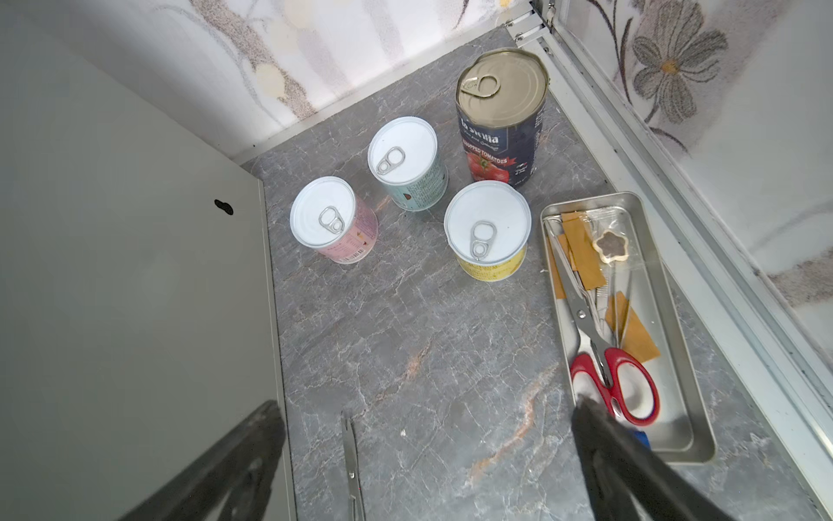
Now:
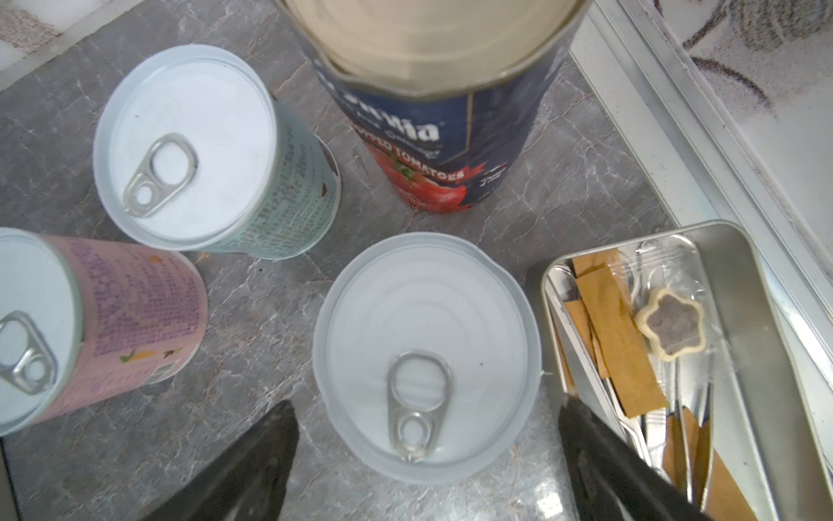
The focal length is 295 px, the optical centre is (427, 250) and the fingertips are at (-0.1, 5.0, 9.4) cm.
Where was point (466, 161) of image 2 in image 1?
[507, 155]
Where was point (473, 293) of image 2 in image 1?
[507, 201]
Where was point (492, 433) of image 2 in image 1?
[511, 252]
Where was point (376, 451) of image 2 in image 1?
[464, 256]
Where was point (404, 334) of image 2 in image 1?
[479, 215]
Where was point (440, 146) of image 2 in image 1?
[498, 145]
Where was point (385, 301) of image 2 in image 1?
[473, 204]
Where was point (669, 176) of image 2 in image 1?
[624, 184]
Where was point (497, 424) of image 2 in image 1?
[513, 249]
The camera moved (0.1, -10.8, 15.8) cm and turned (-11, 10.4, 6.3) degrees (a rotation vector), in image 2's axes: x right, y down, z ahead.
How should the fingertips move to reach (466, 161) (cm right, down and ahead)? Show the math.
Match in image 1: (507, 155)
Lens distortion: small, but non-square pixels can throw off triangulation
Depth by eye ~ 9.4 cm
Right of the camera ~ 1.2 cm
Down from the camera ~ -2.6 cm
Offset = (right, down, depth) - fingertips = (1.2, -2.6, 9.4) - (-0.1, 5.0, 9.4) = (1.3, -7.6, 0.0) cm
Is that point where the fingertips would close? no
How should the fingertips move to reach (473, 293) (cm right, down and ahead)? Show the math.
Match in image 1: (507, 201)
Lens distortion: small
With the camera's turn undone = (507, 201) rotated by (11, -10.4, -6.3) degrees = (445, 137)
Parallax in y = 137 - 293 = -156 px
Pixels from centre = 137 - 250 = -113 px
Depth = (focal length * move down - pixels from centre * move ahead) / parallax = (295 * (-10.8) - (-113) * 15.8) / (-156) = (-3186 - (-1785.4)) / (-156) = -1400.6 / (-156) = 9.0 cm
Right of the camera = (x - centre x) * depth / focal length = (473 - 427) * 9.0 / 295 = 1.4 cm
Down from the camera = (y - centre y) * depth / focal length = (293 - 250) * 9.0 / 295 = 1.3 cm
Offset = (right, down, depth) - fingertips = (1.4, 1.3, 9.0) - (-0.1, 5.0, 9.4) = (1.5, -3.7, -0.4) cm
Is that point where the fingertips would close? no
